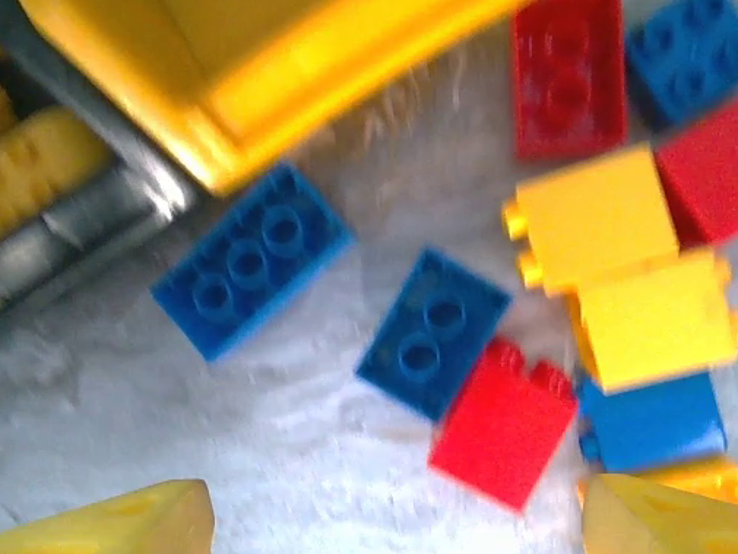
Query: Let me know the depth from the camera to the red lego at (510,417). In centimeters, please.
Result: 17.0
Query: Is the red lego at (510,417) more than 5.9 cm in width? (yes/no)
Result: No
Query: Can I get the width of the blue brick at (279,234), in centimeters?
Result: 3.4
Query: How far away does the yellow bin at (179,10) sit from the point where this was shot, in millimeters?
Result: 202
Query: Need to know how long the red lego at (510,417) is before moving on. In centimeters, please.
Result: 4.5
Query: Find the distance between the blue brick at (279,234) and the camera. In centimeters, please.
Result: 18.8
